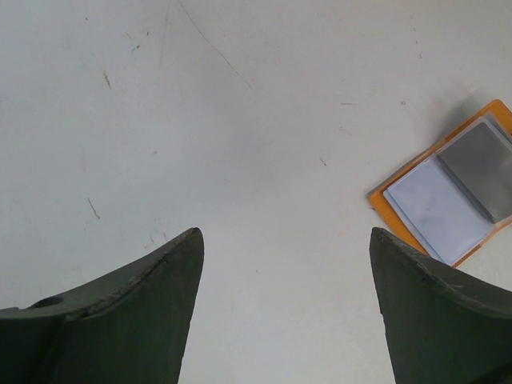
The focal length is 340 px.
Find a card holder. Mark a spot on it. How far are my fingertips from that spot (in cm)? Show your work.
Where the fingertips would meet: at (286, 234), depth ~ 14.9 cm
Card holder: at (482, 179), depth ~ 32.1 cm
Ahead = object depth - fingertip depth = 32.1 - 14.9 = 17.2 cm
Right of the fingertips ~ 18.2 cm
Down from the fingertips ~ -3.1 cm
Distance = sqrt(ahead**2 + right**2 + down**2) = sqrt(17.2**2 + 18.2**2 + (-3.1)**2) = 25.2 cm
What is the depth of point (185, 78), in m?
0.37
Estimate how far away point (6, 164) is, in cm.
36.2
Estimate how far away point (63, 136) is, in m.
0.36
